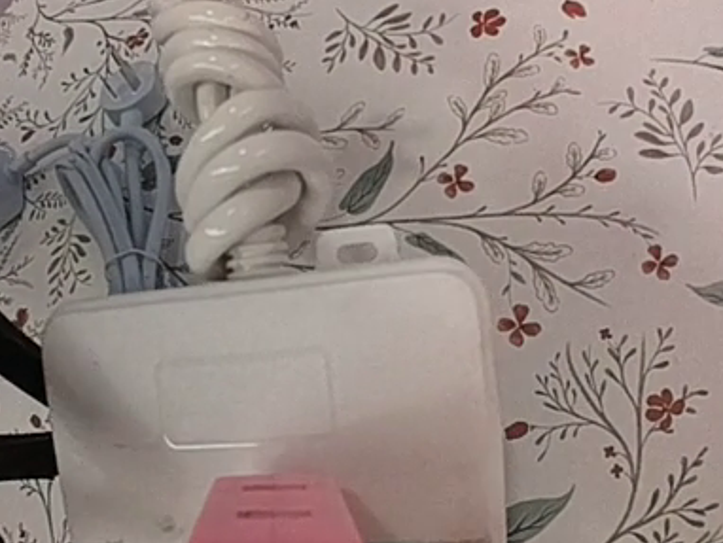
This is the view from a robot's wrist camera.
Query: Depth order question: does the point at [245, 263] come after the point at [139, 99] going away from the camera? Answer yes or no.
Result: No
Query: Depth to the point at [451, 294], please.
Result: Depth: 9.6 cm.
Query: Measure the point at [142, 311] to the point at [682, 216], straight line.
Result: Estimated: 18.9 cm.
